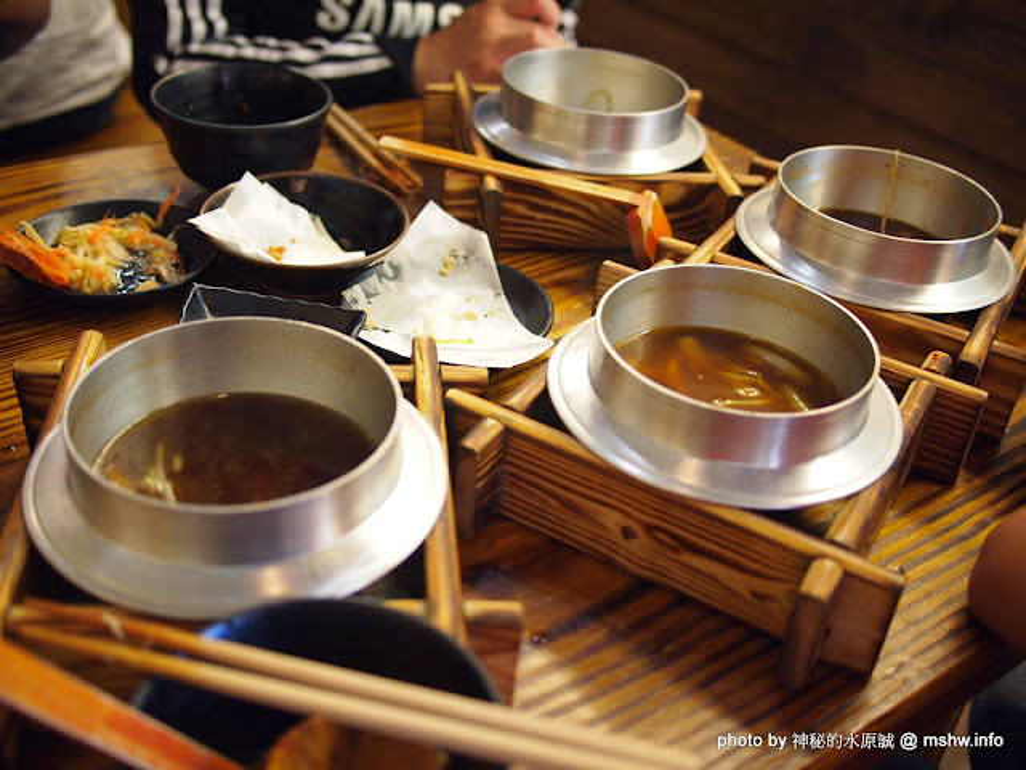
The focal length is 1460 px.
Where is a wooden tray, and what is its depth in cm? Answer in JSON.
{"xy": [590, 218], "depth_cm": 95.1}
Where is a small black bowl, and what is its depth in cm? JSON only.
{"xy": [124, 207], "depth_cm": 91.5}
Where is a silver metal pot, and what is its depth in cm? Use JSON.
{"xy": [725, 432], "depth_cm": 68.7}
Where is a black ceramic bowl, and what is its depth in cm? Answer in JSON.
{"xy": [340, 218], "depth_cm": 92.4}
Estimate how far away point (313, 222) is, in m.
0.915
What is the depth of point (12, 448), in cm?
75.5
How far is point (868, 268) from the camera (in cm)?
85.2
